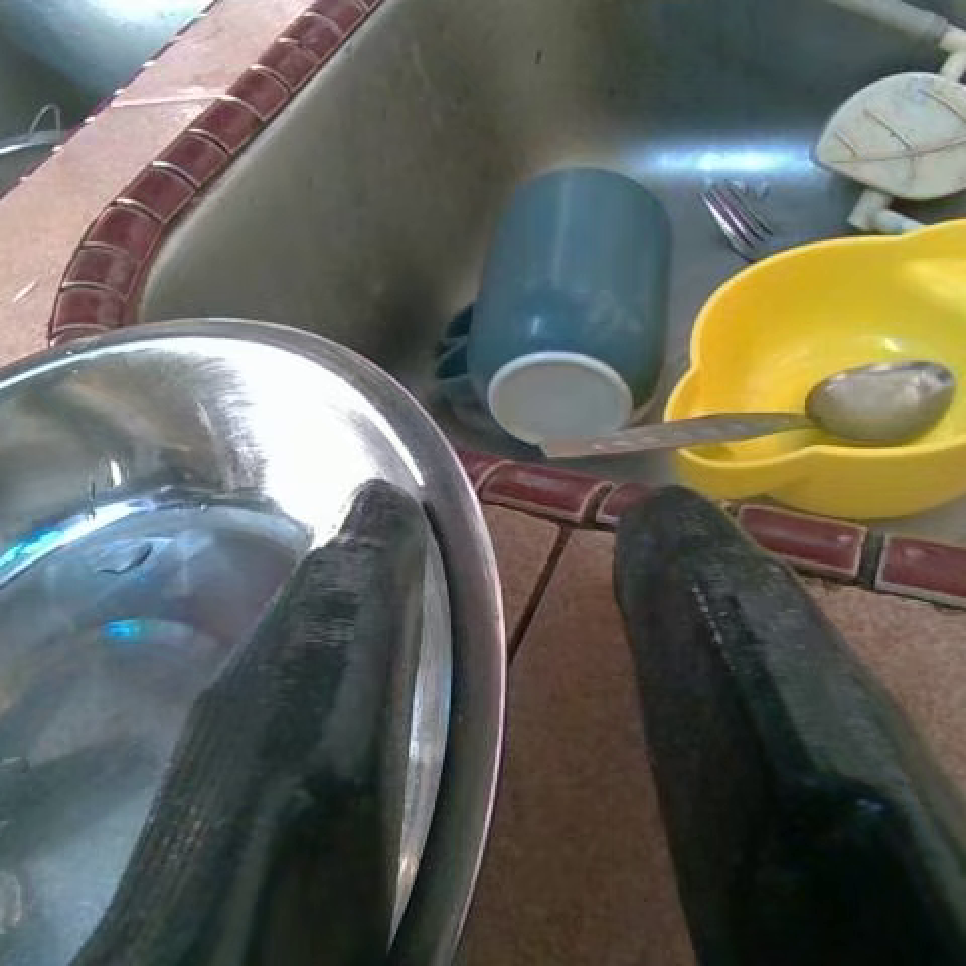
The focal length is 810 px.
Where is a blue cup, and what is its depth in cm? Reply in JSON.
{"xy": [568, 312], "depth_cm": 30.6}
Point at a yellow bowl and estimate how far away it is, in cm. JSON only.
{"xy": [948, 292], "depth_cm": 27.9}
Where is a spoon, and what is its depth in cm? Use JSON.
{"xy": [882, 403], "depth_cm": 28.2}
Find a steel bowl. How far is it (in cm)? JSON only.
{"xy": [29, 564], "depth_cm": 16.7}
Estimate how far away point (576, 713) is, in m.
0.110
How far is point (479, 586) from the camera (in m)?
0.099
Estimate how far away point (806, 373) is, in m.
0.304
